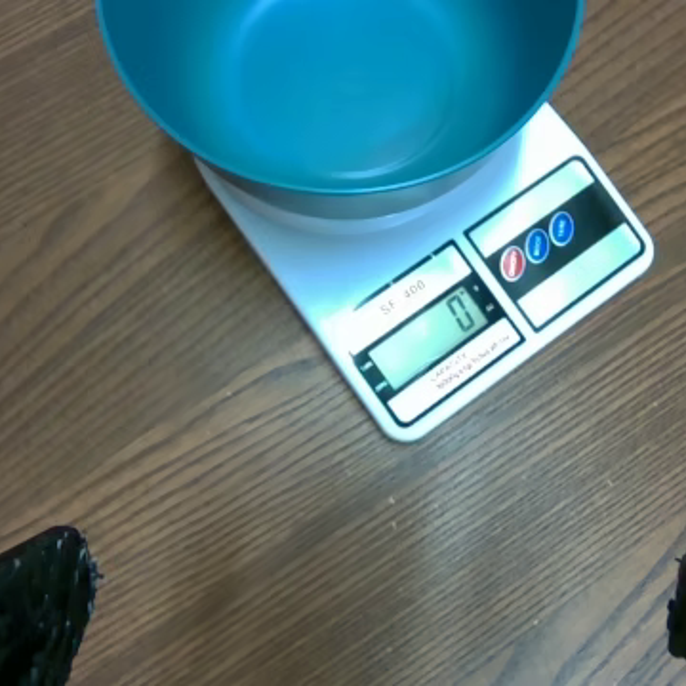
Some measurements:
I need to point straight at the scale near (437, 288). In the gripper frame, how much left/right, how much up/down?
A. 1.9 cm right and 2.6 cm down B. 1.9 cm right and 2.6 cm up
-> A.
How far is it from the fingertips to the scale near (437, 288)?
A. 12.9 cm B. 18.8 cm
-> B.
